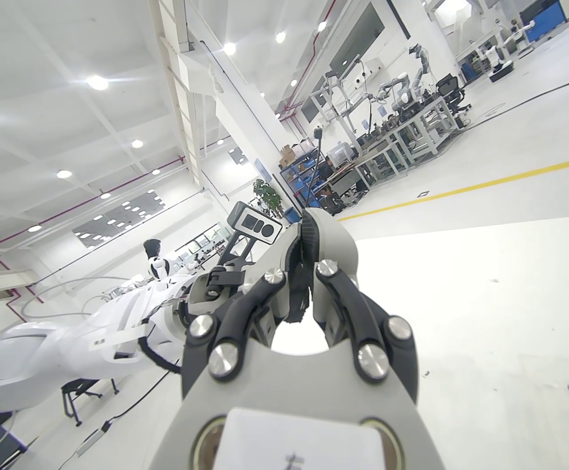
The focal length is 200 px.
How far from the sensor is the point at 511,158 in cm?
200.0

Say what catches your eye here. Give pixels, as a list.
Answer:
- thin black plastic zip tie [312,174]

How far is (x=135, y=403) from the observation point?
7.902 ft

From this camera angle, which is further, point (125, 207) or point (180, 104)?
point (125, 207)

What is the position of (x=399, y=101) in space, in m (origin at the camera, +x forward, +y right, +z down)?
(3.540, 1.759, -2.116)

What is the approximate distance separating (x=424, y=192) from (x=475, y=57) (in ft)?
16.905

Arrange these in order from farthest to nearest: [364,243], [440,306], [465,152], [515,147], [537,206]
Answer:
[465,152]
[515,147]
[537,206]
[364,243]
[440,306]

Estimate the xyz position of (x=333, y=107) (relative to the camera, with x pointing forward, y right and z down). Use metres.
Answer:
(4.387, 0.703, -2.491)

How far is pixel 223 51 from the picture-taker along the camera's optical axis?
4300mm

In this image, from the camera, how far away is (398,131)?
3654 mm

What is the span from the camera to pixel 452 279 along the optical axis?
0.404 metres

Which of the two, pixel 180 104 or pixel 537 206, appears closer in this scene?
pixel 537 206

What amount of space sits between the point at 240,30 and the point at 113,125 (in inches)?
145.39

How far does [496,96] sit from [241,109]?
18.070 feet

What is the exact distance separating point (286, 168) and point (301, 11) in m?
4.007

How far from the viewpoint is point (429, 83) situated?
13.111ft

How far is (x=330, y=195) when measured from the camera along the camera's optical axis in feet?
14.657

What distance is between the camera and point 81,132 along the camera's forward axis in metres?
4.314
